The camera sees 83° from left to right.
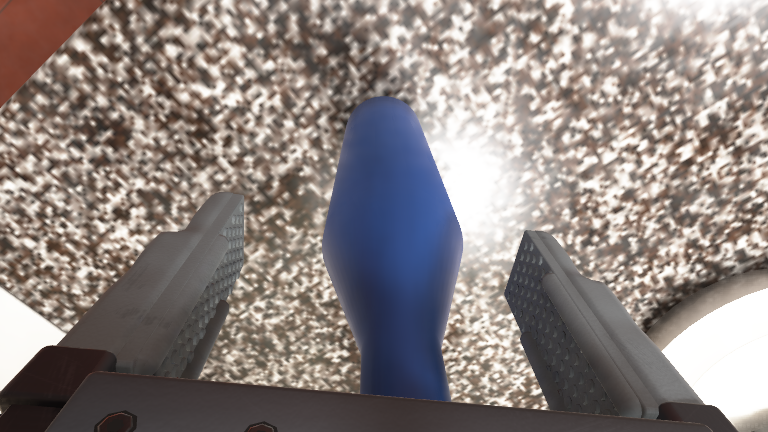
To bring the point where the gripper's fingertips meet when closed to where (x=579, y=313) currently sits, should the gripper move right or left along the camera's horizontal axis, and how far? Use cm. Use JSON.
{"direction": "right", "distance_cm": 5.0}

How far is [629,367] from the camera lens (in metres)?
0.09

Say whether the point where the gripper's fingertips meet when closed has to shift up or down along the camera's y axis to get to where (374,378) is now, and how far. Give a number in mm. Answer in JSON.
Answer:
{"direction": "down", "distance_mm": 30}

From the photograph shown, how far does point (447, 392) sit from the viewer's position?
11.0cm

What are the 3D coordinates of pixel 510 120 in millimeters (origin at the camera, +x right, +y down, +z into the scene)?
(100, -75, 345)

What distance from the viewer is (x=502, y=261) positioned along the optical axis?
40.2 centimetres

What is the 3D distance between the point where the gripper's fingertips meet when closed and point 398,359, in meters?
0.05

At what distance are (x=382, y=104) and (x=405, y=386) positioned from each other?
235 mm

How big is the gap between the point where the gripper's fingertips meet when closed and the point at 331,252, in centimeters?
2.5

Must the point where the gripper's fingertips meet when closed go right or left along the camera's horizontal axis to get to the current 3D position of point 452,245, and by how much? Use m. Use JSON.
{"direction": "right", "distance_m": 0.026}

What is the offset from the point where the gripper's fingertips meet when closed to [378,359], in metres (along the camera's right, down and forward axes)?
(-0.001, 0.027, -0.038)

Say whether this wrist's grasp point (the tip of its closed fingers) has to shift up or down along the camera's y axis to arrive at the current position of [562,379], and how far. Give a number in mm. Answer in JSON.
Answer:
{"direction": "down", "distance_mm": 32}

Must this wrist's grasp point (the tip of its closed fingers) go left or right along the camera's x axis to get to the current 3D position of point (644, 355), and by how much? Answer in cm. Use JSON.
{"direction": "right", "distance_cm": 5.9}

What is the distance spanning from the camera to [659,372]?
0.09 m

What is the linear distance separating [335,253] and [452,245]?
0.04 meters

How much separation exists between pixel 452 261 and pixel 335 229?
0.05 m

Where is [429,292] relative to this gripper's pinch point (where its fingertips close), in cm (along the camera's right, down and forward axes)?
(1.5, 1.3, -1.6)

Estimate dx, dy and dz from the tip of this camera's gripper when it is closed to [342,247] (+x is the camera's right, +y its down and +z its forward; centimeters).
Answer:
(-1.5, 0.1, 0.7)

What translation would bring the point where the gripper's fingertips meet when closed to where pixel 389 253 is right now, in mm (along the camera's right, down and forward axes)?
(2, 2, -8)

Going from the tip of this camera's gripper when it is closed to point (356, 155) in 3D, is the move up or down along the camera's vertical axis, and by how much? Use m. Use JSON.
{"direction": "up", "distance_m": 0.041}
